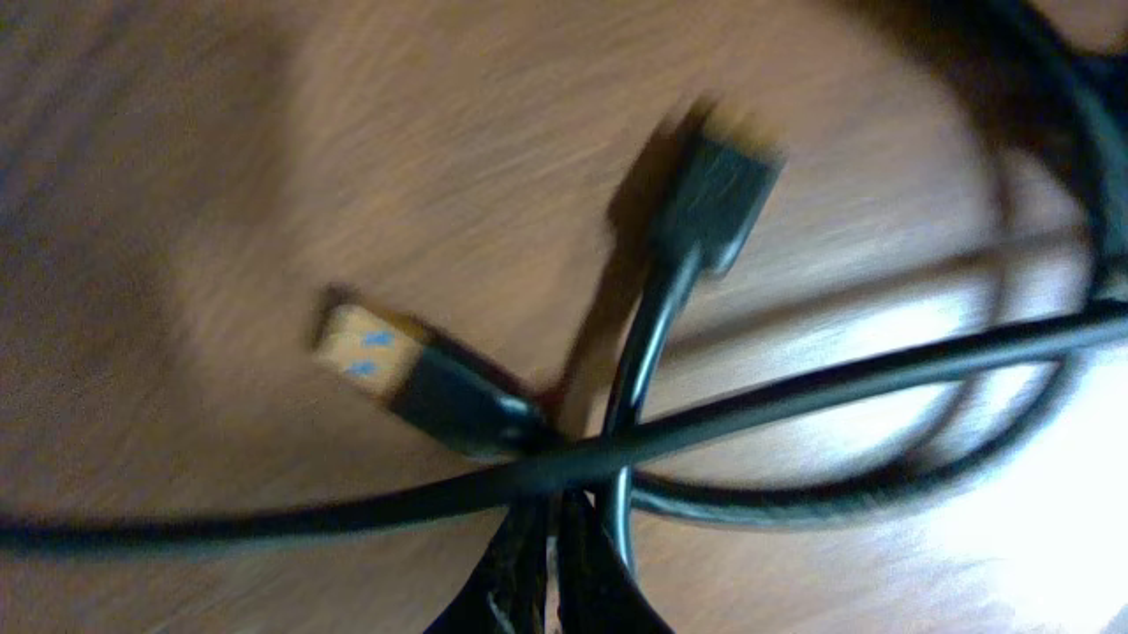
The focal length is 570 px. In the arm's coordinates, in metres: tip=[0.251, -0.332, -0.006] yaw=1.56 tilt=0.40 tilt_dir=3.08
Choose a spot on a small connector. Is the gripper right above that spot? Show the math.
Small connector: pixel (406, 363)
Where the gripper would land: (557, 513)
Offset right in the picture ≈ -0.025 m
Offset up in the picture ≈ 0.026 m
Picture right, in the arm's axes = (cos(yaw), sin(yaw)) = (cos(1.56), sin(1.56)) = (0.011, 1.000)
Picture up, in the arm's axes = (-sin(yaw), cos(yaw)) = (-1.000, 0.011)
Move = offset right × picture right + offset up × picture up = -0.025 × (0.011, 1.000) + 0.026 × (-1.000, 0.011) = (-0.026, -0.025) m
Target = tip + move = (0.251, -0.332) + (-0.026, -0.025) = (0.225, -0.357) m
Length of the move = √((-0.026)² + (-0.025)²) = 0.036 m
Lined up (within 0.02 m)? 0.036 ≥ 0.02, so no
